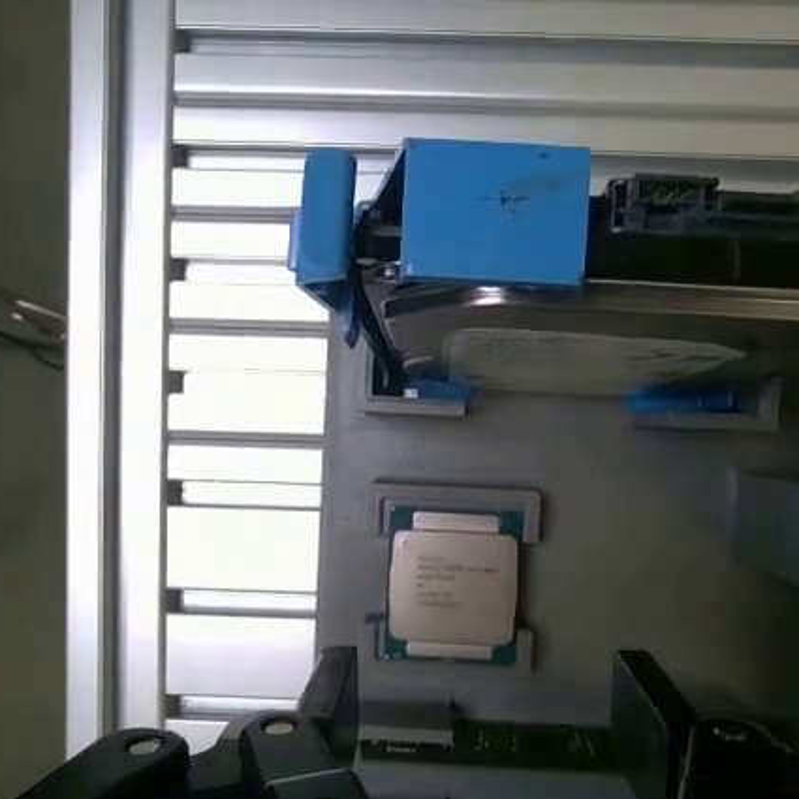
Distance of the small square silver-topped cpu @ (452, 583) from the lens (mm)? Roughly 247 mm from the viewpoint.
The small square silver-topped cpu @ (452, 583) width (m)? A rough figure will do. About 0.04 m across.
